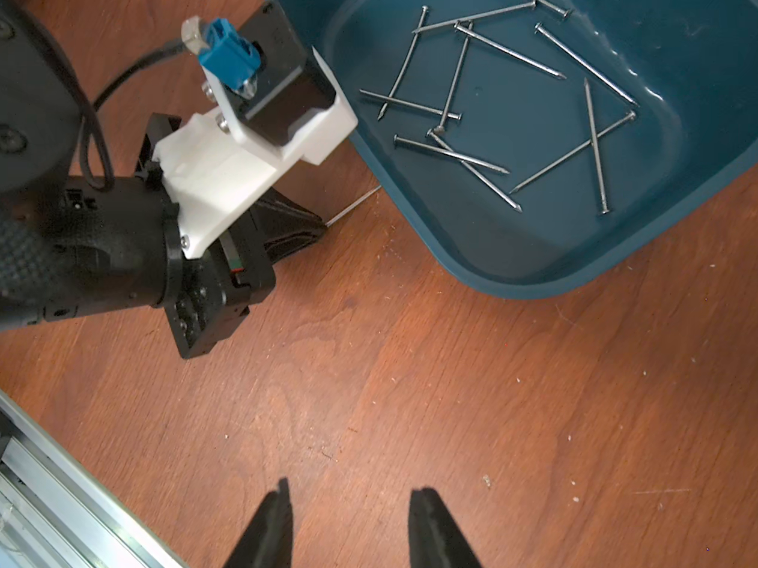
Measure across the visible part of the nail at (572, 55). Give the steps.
Physical span ~ 7.1 cm
Edges: (536, 26), (632, 104)
Span in the image = sqrt((632 - 536)**2 + (104 - 26)**2) = 124 px
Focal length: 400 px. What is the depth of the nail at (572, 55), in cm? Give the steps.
Depth = focal length * physical span / span in the image = 400 * 7.1 / 124 = 22.9 cm
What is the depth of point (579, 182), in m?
0.232
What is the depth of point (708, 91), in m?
0.200
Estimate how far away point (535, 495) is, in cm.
22.7
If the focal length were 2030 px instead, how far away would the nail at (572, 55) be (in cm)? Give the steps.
Depth = focal length * physical span / span in the image = 2030 * 7.1 / 124 = 116.2 cm
